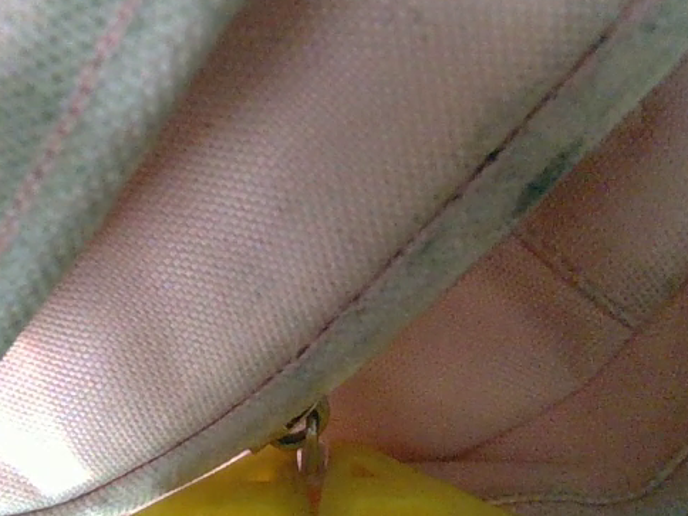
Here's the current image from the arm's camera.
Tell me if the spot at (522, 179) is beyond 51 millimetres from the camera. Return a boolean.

true

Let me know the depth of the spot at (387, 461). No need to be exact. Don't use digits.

eighty-three millimetres

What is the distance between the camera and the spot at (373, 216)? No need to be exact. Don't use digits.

sixty-seven millimetres

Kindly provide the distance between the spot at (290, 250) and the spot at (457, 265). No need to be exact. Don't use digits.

twenty millimetres

